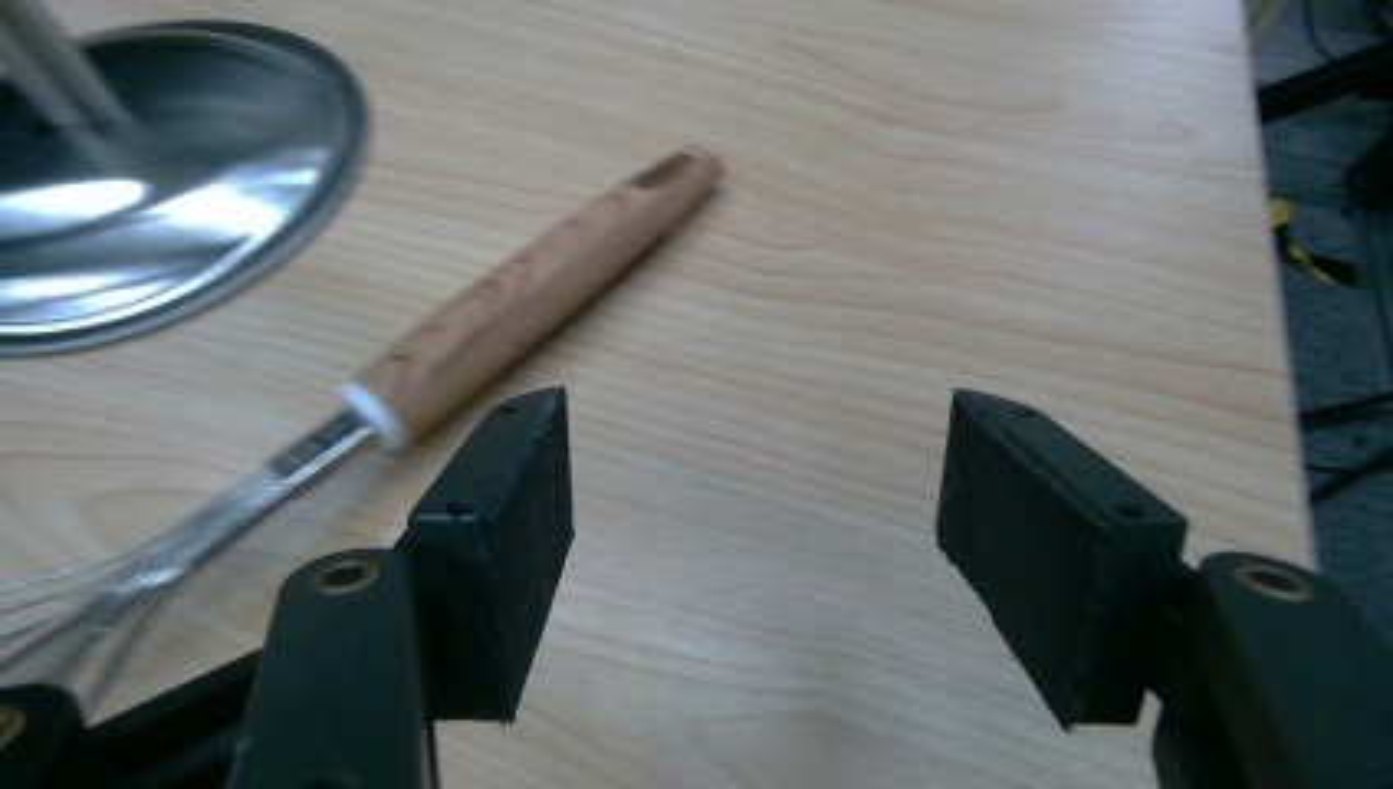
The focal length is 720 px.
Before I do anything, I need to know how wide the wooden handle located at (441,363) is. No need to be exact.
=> approx. 2 centimetres
